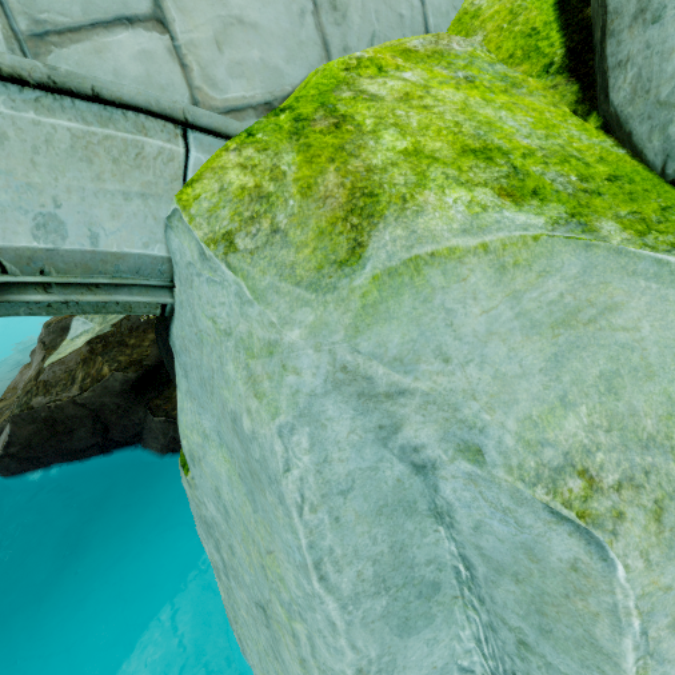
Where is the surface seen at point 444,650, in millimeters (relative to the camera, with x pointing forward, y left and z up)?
(1772, -430, -1276)

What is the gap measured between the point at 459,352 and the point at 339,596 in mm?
991

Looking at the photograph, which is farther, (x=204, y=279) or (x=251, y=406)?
(x=204, y=279)

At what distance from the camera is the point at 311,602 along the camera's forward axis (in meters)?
1.60

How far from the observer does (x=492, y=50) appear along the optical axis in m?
2.46

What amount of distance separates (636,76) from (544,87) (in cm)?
57

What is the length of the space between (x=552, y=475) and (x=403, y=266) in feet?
2.50

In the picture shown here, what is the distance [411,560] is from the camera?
1638 millimetres

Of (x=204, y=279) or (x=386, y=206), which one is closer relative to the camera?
(x=386, y=206)

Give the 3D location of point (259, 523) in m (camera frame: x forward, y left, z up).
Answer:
(1.89, 0.36, -0.83)

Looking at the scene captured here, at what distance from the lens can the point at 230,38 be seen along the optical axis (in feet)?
6.35

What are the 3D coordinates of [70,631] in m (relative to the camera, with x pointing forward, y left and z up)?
(4.75, 3.13, -3.43)

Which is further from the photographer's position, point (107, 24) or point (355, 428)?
point (107, 24)

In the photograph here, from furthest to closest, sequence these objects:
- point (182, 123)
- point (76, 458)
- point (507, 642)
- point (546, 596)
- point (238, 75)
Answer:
1. point (76, 458)
2. point (238, 75)
3. point (182, 123)
4. point (507, 642)
5. point (546, 596)

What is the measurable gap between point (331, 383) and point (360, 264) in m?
0.39

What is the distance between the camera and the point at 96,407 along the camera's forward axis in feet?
22.5

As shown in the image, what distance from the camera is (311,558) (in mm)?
1500

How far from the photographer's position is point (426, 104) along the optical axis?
69.1 inches

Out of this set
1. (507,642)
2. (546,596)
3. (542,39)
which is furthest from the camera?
(542,39)

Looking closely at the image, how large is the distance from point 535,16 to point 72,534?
26.3 feet

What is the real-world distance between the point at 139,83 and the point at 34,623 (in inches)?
248

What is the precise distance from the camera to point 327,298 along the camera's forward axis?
4.41 feet

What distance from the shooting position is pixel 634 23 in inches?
60.8
